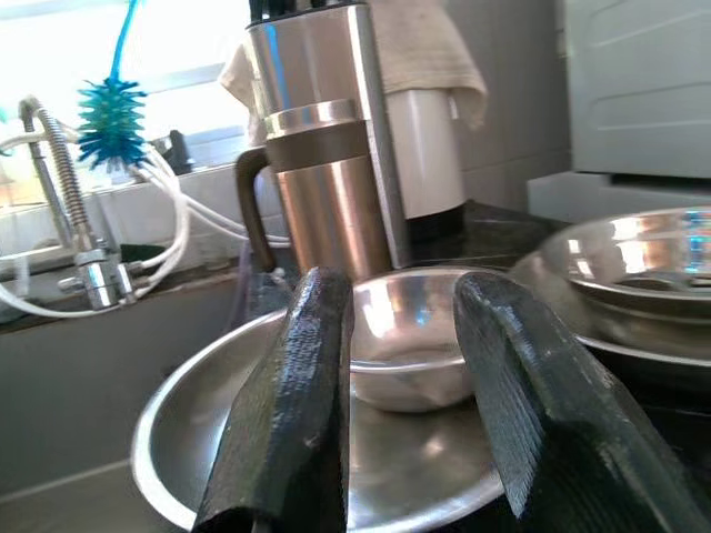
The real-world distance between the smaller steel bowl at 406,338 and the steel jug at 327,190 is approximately five inches.
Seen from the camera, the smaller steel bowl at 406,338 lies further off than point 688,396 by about three inches.
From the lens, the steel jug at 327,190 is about thirteen inches away.
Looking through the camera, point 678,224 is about eleven inches away.
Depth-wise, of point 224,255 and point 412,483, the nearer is point 412,483.
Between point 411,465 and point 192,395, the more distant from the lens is point 192,395.
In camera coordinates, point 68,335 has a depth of twenty-two inches.
